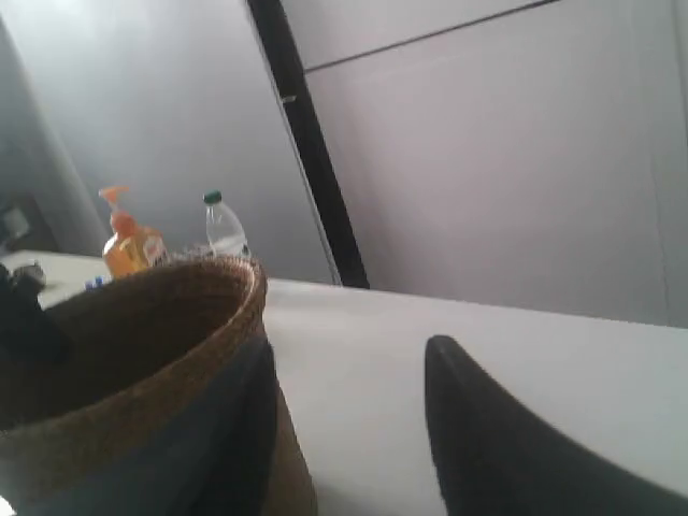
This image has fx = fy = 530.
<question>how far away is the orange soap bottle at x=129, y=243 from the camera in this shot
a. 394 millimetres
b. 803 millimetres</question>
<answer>b</answer>
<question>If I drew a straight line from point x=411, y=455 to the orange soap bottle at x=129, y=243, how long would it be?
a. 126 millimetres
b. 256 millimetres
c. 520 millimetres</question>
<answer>c</answer>
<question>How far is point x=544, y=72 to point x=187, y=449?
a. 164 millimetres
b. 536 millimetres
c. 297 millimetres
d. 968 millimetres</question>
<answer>d</answer>
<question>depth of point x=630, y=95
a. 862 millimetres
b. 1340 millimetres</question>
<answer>a</answer>
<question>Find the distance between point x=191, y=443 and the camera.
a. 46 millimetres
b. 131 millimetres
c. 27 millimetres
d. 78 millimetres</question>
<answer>d</answer>
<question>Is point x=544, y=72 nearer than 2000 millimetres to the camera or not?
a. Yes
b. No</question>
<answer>a</answer>
